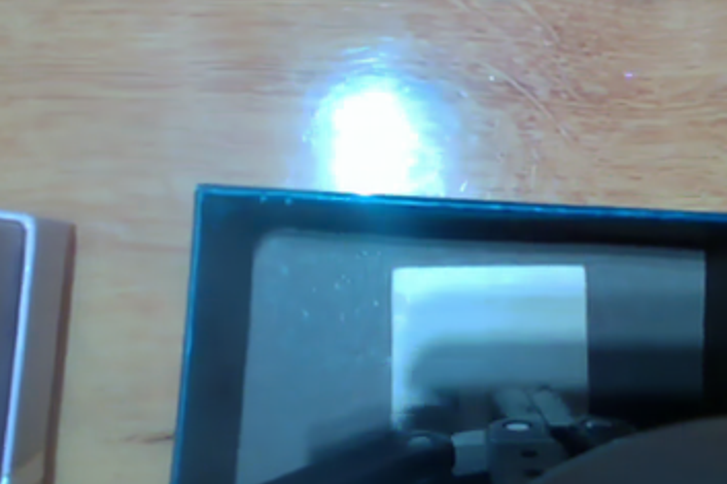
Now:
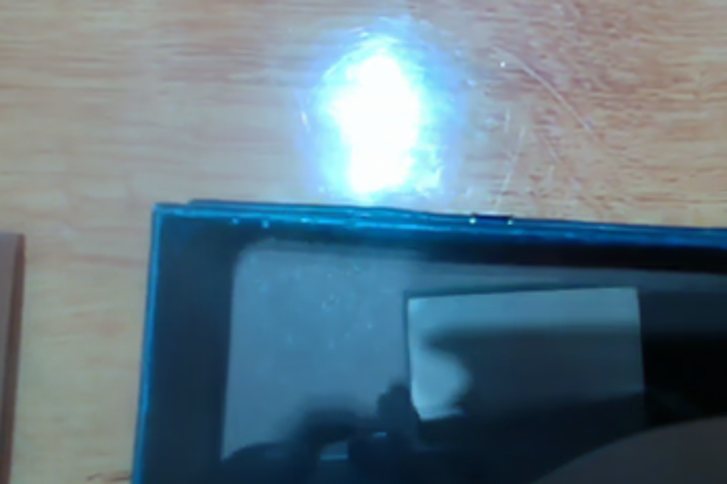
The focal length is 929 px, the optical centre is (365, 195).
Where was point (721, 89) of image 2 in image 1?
[679, 99]
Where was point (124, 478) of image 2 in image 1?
[162, 439]
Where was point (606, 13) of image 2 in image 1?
[580, 34]
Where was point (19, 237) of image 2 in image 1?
[71, 226]
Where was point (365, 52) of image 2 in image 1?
[373, 67]
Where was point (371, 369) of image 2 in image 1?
[375, 340]
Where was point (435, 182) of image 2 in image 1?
[434, 179]
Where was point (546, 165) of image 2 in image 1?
[529, 165]
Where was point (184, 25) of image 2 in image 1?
[216, 44]
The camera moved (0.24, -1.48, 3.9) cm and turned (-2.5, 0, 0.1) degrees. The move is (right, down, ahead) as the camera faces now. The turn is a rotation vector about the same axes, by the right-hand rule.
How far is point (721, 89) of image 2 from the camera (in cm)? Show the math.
Match in image 1: (679, 99)
Lens distortion: small
Corrected for the turn = (679, 99) rotated by (2.5, 0, -0.1) degrees = (681, 57)
Shift in x = 681 − 721 = -40 px
Pixels from centre = 681 − 365 = 316 px
Depth = (focal length × move right − pixels from centre × move ahead) ÷ shift = (929 × 0.24 − 316 × 3.9) ÷ (-40) = (222.96 − 1232.4) ÷ (-40) = -1009.44 ÷ (-40) = 25.2 cm
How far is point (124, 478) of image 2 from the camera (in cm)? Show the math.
Match in image 1: (162, 439)
Lens distortion: small
Corrected for the turn = (162, 439) rotated by (2.5, 0, -0.1) degrees = (164, 396)
Shift in y = 396 − 478 = -82 px
Pixels from centre = 396 − 195 = 201 px
Depth = (focal length × move down − pixels from centre × move ahead) ÷ shift = (929 × (-1.48) − 201 × 3.9) ÷ (-82) = (-1374.92 − 783.9) ÷ (-82) = -2158.82 ÷ (-82) = 26.3 cm
